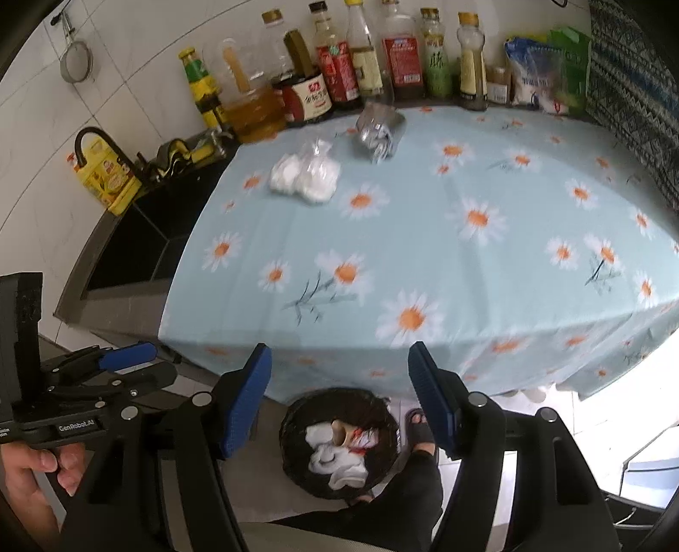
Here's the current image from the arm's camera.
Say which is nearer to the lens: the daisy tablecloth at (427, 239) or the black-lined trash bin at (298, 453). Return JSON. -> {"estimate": "daisy tablecloth"}
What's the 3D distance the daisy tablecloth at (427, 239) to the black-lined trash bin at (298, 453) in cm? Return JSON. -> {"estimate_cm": 51.7}
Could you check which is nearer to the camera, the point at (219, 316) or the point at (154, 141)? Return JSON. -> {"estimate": "point at (219, 316)"}
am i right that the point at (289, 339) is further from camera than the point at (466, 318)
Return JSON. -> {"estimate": true}
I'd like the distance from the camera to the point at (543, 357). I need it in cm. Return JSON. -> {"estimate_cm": 23.5}
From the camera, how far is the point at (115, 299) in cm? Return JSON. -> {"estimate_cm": 34.4}
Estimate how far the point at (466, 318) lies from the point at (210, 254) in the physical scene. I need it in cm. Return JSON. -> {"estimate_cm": 30.3}
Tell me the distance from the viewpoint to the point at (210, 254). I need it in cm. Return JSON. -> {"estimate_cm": 31.6}
